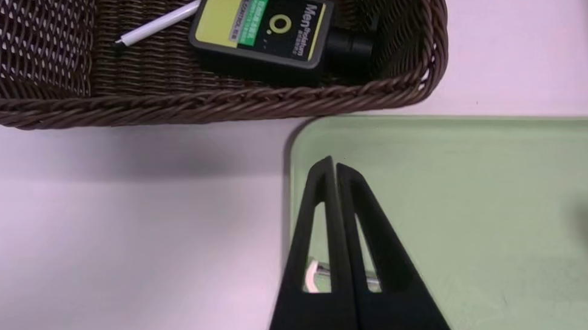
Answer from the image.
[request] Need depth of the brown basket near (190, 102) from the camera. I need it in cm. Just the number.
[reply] 22.3
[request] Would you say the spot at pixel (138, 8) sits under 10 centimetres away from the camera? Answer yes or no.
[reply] no
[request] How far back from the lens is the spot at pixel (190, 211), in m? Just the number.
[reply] 0.312
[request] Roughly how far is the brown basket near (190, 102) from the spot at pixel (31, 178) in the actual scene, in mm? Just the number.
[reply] 197
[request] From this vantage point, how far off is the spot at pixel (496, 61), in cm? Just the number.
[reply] 33.7
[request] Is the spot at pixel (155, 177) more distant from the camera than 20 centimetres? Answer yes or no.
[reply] yes
